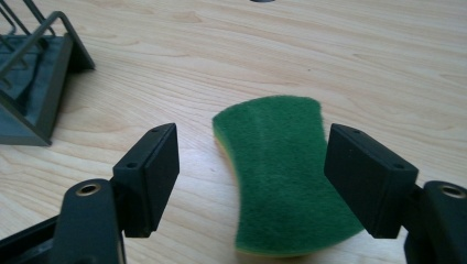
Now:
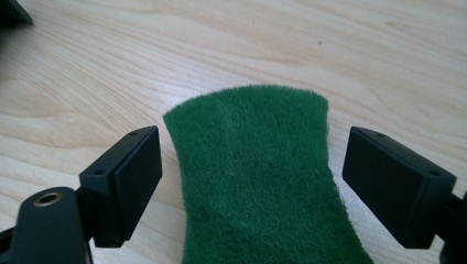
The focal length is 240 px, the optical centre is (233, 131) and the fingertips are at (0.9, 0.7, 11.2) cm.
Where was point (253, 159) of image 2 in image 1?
[277, 139]
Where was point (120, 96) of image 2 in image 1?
[169, 114]
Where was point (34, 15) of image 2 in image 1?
[95, 63]
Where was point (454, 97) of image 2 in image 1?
[406, 100]
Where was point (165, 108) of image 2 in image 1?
[204, 119]
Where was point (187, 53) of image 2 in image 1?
[214, 82]
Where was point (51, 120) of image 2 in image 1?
[119, 133]
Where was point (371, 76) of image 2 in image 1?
[348, 90]
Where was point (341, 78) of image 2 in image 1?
[327, 92]
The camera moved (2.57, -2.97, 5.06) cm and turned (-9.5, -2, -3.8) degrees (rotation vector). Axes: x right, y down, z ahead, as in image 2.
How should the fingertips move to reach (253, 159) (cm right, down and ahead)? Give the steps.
Match in image 1: (277, 139)
Lens distortion: small
Without the rotation = (277, 139) rotated by (9.5, 2, 3.8) degrees = (287, 102)
Parallax in y = 102 - 159 = -57 px
Pixels from centre = 102 - 131 = -29 px
Depth = (focal length * move down - pixels from centre * move ahead) / parallax = (240 * (-2.97) - (-29) * 5.06) / (-57) = (-712.8 - (-146.74)) / (-57) = -566.06 / (-57) = 9.9 cm
Right of the camera = (x - centre x) * depth / focal length = (253 - 233) * 9.9 / 240 = 0.8 cm
Down from the camera = (y - centre y) * depth / focal length = (159 - 131) * 9.9 / 240 = 1.2 cm
Offset = (right, down, depth) - fingertips = (0.8, 1.2, 9.9) - (0.9, 0.7, 11.2) = (-0.1, 0.5, -1.3) cm
Between the fingers? yes
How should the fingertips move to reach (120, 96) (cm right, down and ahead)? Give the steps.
Match in image 1: (169, 114)
Lens distortion: small
Without the rotation = (169, 114) rotated by (9.5, 2, 3.8) degrees = (179, 69)
Parallax in x = 179 - 120 = 59 px
Pixels from centre = 179 - 233 = -54 px
Depth = (focal length * move right - pixels from centre * move ahead) / parallax = (240 * 2.57 - (-54) * 5.06) / 59 = (616.8 - (-273.24)) / 59 = 890.04 / 59 = 15.1 cm
Right of the camera = (x - centre x) * depth / focal length = (120 - 233) * 15.1 / 240 = -7.1 cm
Down from the camera = (y - centre y) * depth / focal length = (96 - 131) * 15.1 / 240 = -2.2 cm
Offset = (right, down, depth) - fingertips = (-7.1, -2.2, 15.1) - (0.9, 0.7, 11.2) = (-8.0, -2.9, 3.9) cm
Between the fingers? no
